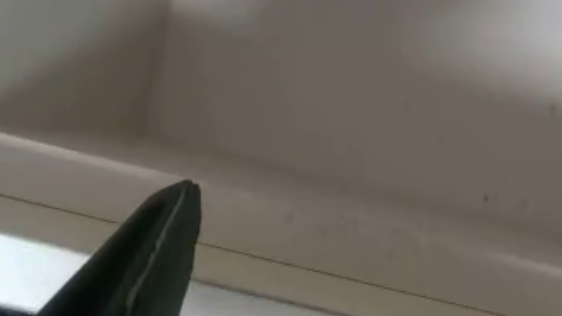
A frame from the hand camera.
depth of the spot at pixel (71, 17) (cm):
21.2
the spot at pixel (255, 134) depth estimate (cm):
27.5
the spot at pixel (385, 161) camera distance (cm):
26.4
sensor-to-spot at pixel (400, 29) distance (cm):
26.0
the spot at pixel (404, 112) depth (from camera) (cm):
26.1
